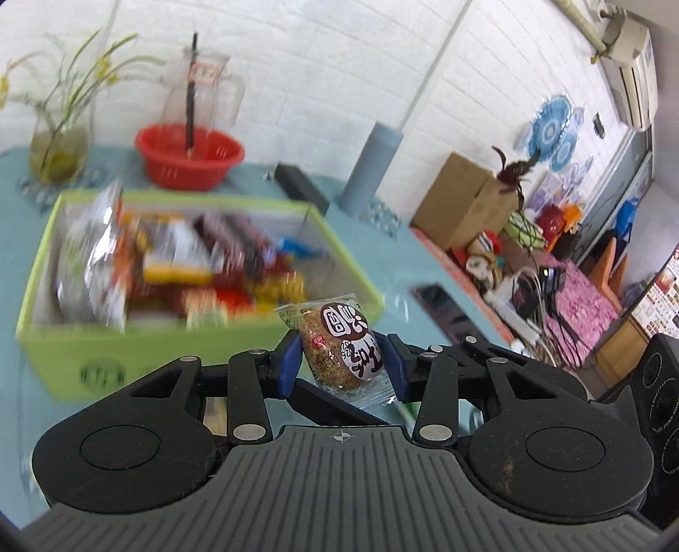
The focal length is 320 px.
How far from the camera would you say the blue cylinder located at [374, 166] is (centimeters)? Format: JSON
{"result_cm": 56.9}
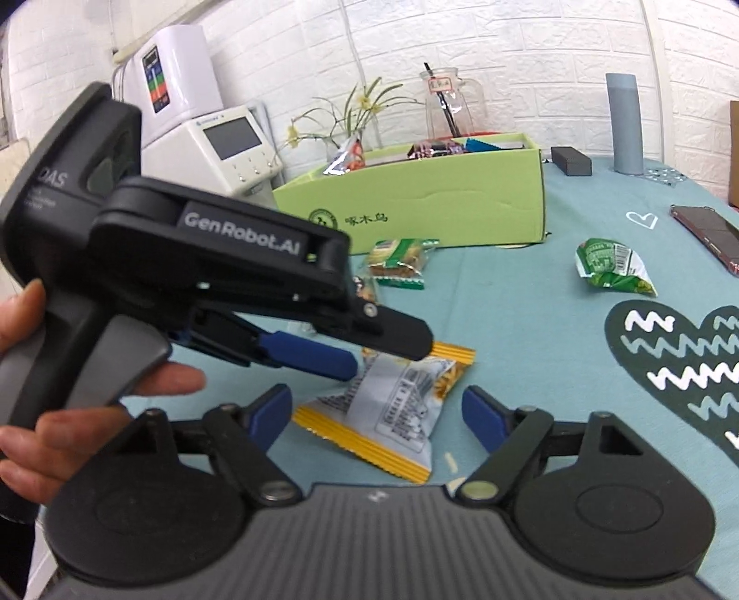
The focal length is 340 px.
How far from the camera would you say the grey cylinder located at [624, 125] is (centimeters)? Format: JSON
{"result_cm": 41.6}
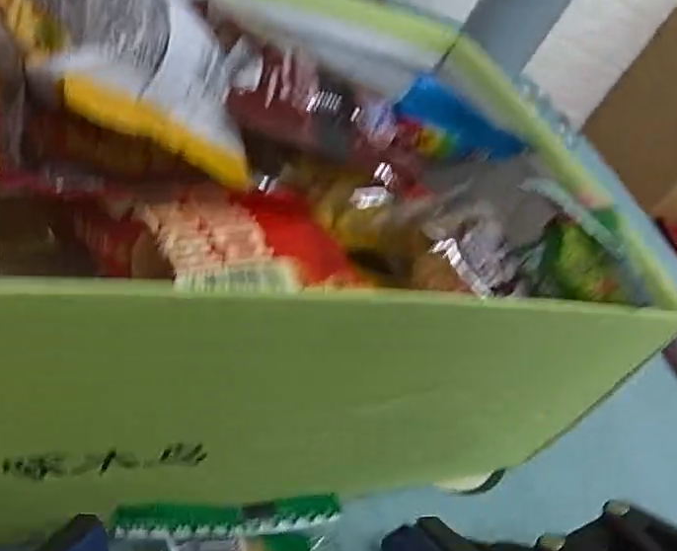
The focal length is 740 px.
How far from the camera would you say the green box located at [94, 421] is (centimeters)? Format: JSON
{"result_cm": 12.9}
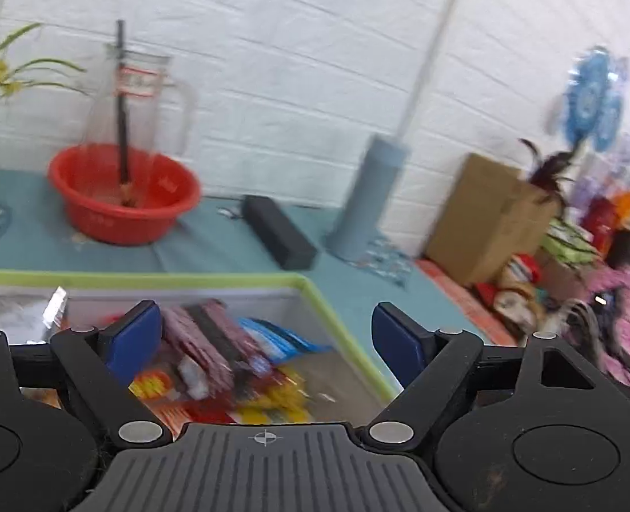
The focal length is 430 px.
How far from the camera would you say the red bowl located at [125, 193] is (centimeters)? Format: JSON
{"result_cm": 48.1}
